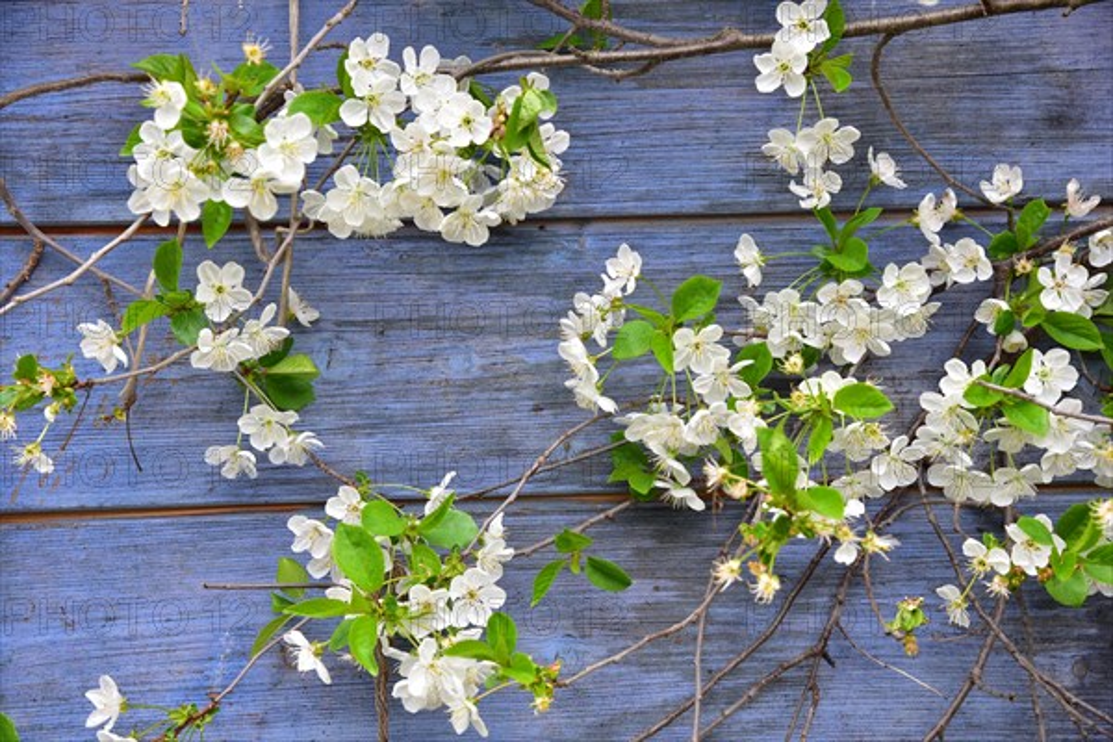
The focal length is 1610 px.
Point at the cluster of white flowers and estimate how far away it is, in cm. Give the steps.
Pixel: (377, 119)
Edge pixels: (136, 156), (566, 145)
Apparent size = √((566 − 136)² + (156 − 145)²) = 430 px
Real size ≈ 21.2 cm
Depth = focal length × real size / apparent size = 1610 × 21.2 / 430 = 79.4 cm
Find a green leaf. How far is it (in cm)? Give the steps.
Pixel: (358, 557)
Edge pixels: (340, 524), (377, 588)
Apparent size = √((377 − 340)² + (588 − 524)²) = 74 px
Real size ≈ 3.6 cm
Depth = focal length × real size / apparent size = 1610 × 3.6 / 74 = 78.3 cm
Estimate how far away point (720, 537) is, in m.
0.891
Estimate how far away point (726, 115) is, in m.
0.882
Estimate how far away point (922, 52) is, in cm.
88.4
